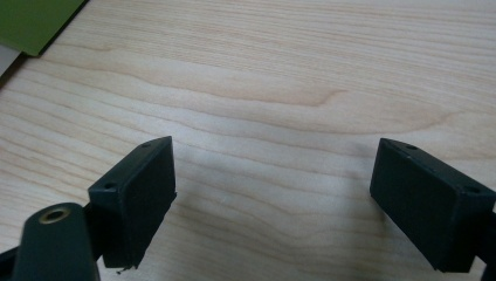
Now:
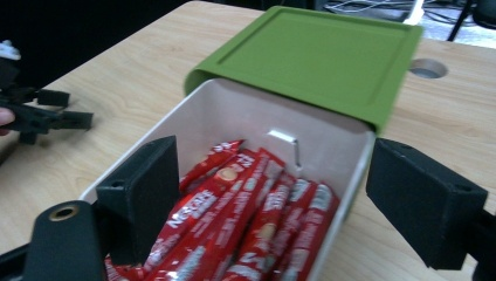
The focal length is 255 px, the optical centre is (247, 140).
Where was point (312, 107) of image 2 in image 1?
out of view
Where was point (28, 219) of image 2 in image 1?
out of view
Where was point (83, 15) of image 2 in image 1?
out of view
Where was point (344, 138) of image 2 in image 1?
out of view
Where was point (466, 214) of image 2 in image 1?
on the gripper
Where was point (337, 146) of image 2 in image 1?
out of view
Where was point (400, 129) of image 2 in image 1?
out of view
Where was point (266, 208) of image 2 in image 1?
out of view
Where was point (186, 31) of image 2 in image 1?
out of view
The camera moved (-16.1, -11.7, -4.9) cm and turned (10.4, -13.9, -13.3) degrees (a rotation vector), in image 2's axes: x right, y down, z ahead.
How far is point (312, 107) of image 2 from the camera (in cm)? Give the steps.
Match in image 1: out of view, so can't triangulate
Depth by eye: about 16.7 cm
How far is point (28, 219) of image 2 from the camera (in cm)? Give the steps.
Match in image 1: out of view, so can't triangulate
Depth by eye: about 27.6 cm
